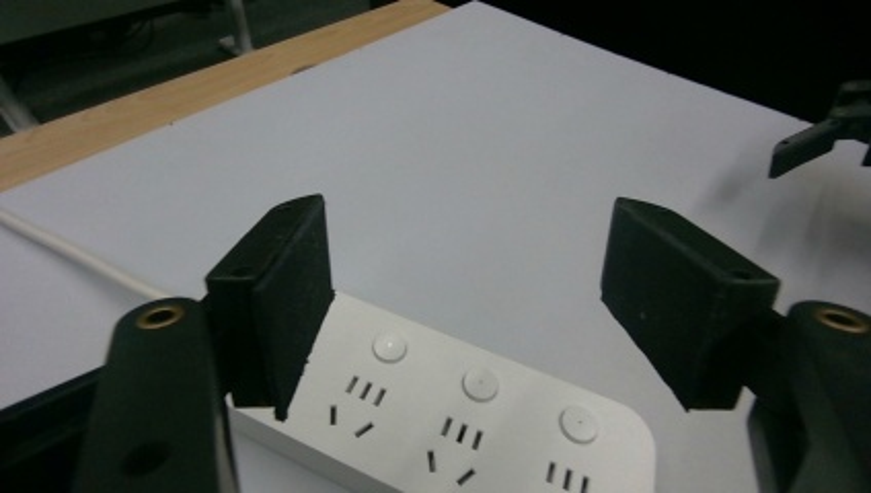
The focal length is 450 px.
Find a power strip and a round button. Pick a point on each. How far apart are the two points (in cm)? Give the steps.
Power strip: at (422, 415), depth ≈ 17.7 cm
Round button: at (578, 424), depth ≈ 17.7 cm
Difference in the image plane ≈ 6.2 cm
Depth difference = 17.7 - 17.7 = 0.0 cm
Distance = √(difference in the image plane² + depth difference²) = √(6.2² + 0.0²) = 6.2 cm
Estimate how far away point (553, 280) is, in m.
0.267
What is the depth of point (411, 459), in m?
0.166
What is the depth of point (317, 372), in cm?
18.6
